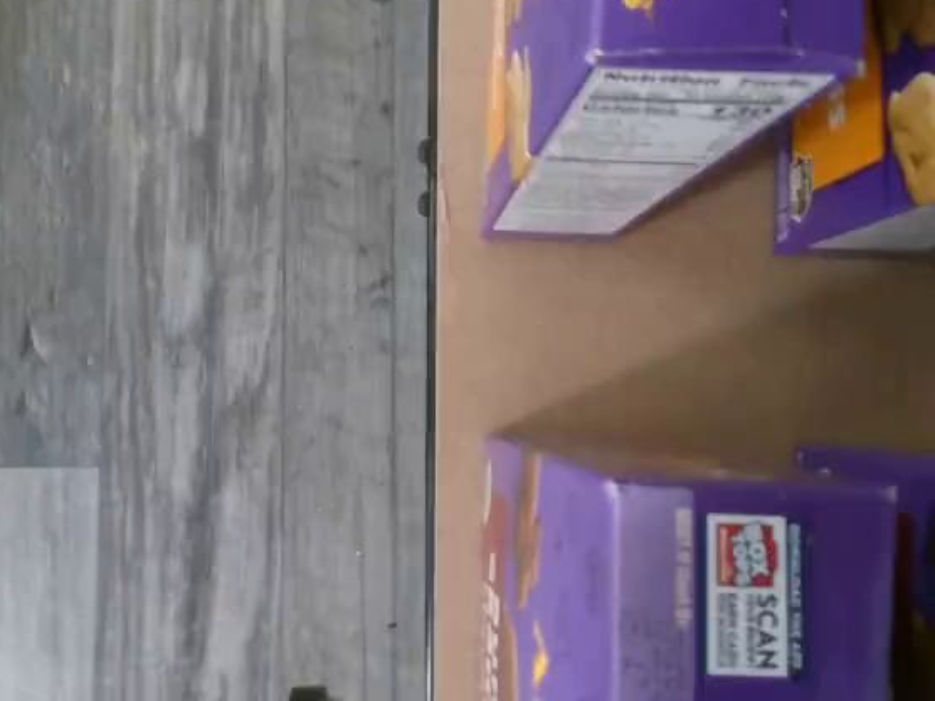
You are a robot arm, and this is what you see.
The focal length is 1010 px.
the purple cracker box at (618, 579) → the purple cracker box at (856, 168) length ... 0.191 m
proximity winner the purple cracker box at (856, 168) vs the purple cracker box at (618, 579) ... the purple cracker box at (618, 579)
